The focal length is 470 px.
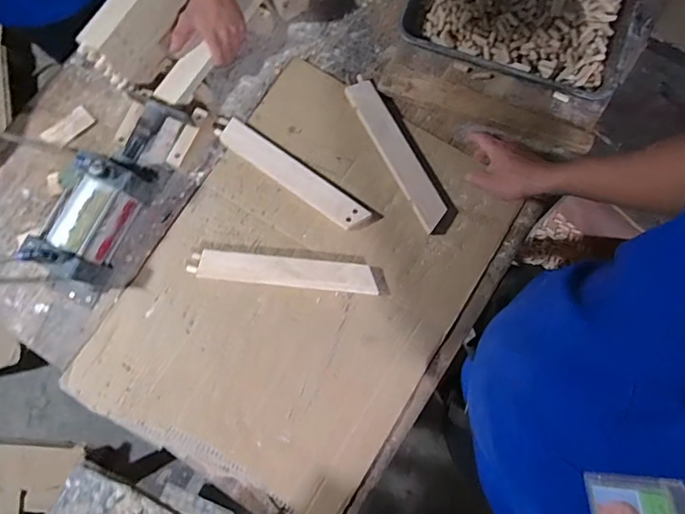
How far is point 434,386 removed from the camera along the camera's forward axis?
0.757 metres

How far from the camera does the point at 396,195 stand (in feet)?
2.606

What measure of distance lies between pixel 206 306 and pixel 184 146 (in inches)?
10.78

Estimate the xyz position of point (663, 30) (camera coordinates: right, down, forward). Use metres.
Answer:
(1.025, -0.724, 1.469)

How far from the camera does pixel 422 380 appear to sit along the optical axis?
75.3 cm

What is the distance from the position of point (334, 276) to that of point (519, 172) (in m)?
0.318

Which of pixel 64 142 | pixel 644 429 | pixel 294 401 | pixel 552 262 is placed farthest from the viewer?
pixel 552 262

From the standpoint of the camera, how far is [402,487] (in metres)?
1.412

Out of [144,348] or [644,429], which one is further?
[144,348]

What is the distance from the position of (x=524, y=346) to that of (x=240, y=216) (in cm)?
52.6

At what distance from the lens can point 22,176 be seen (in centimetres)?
86.7

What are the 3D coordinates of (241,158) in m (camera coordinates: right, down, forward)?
(-0.172, -0.169, 0.821)

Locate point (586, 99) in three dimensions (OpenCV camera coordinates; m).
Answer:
(0.420, -0.271, 0.797)

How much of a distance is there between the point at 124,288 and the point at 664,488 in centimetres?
77.8

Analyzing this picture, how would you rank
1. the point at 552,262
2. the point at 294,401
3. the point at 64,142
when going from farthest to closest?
the point at 552,262
the point at 64,142
the point at 294,401

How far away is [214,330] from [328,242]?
233 millimetres

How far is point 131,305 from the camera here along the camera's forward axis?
2.595ft

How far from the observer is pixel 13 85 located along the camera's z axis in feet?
5.496

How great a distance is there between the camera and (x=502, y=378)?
1.498 ft

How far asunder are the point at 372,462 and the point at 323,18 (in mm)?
786

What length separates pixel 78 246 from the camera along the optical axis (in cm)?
73.4

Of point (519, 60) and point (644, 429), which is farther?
point (519, 60)

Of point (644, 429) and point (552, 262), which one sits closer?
point (644, 429)
